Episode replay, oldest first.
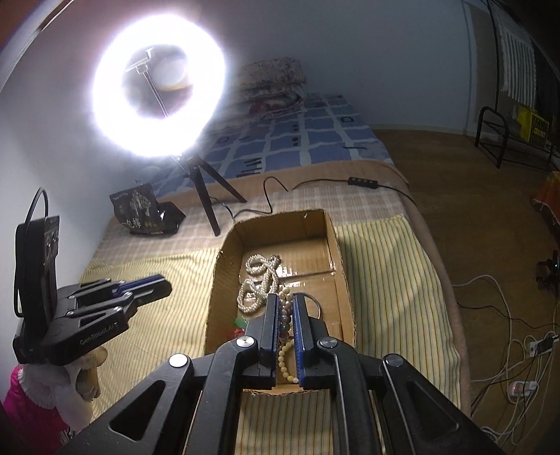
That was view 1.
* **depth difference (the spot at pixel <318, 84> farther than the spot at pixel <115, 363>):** 35.8 in
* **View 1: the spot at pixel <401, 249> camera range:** 12.5 in
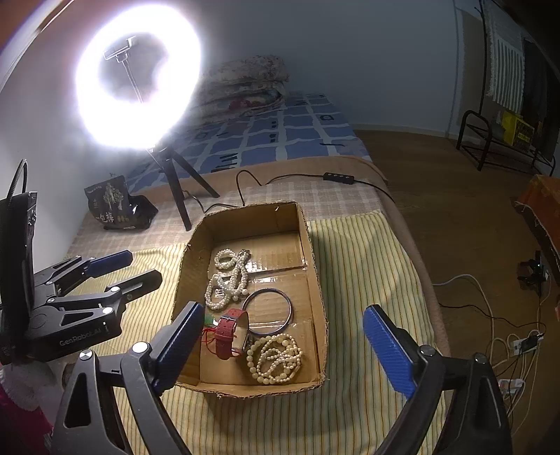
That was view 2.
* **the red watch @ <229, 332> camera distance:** 8.2 in
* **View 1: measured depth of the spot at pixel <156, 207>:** 17.6 in
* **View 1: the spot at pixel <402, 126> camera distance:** 52.8 in
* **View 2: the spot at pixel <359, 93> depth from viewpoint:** 48.6 in
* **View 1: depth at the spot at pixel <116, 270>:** 18.2 in
